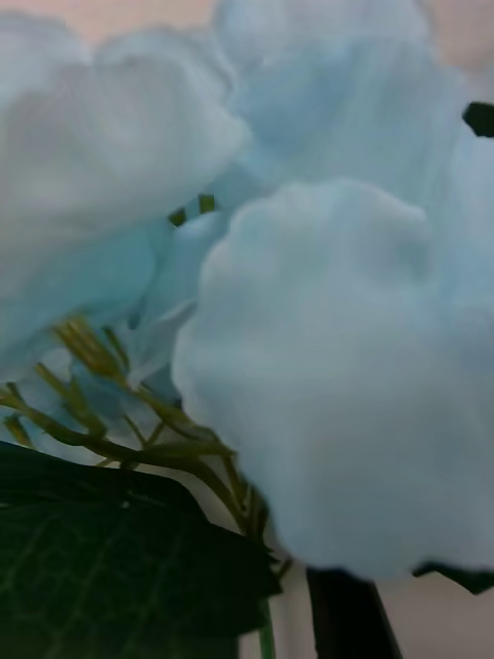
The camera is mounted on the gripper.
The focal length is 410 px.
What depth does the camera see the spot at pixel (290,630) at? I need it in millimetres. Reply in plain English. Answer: Measured from the camera, the spot at pixel (290,630) is 116 mm away.
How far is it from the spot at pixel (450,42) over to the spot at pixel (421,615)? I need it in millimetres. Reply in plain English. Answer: The 3D distance between the spot at pixel (450,42) and the spot at pixel (421,615) comes to 177 mm.
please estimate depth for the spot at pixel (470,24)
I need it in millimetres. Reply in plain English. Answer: In this image, the depth of the spot at pixel (470,24) is roughly 133 mm.
